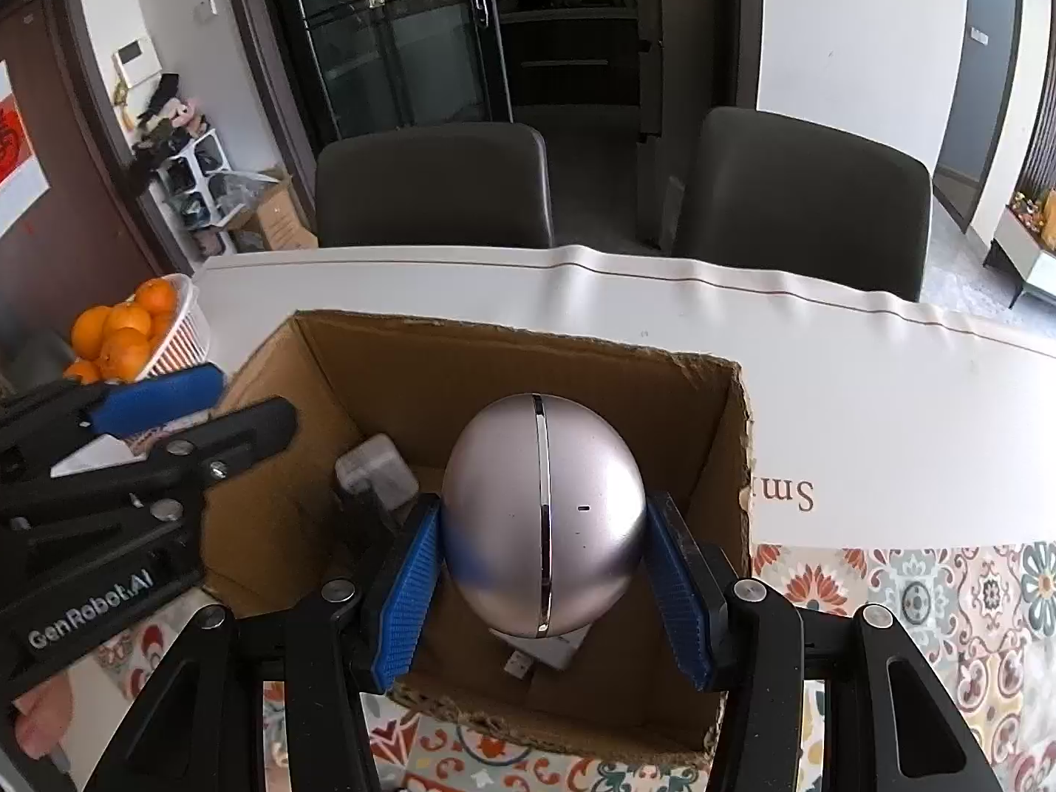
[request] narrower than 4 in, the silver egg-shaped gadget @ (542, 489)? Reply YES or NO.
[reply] YES
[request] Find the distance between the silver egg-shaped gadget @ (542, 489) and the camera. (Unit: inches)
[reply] Approximately 4.0 in
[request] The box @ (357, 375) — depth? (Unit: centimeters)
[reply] Approximately 25.1 cm
